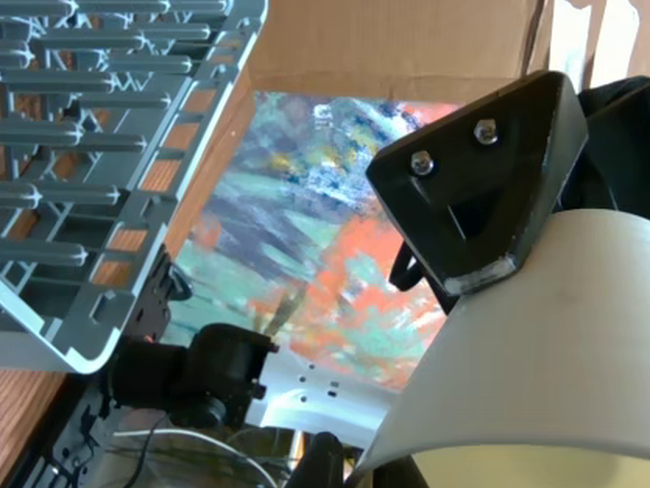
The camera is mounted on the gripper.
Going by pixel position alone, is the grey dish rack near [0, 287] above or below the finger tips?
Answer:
above
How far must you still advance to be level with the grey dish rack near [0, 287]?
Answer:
~149 millimetres
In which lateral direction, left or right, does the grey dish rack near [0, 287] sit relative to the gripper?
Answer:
left
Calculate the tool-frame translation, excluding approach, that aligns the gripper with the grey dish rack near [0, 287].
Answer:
175 millimetres to the left, 41 millimetres down
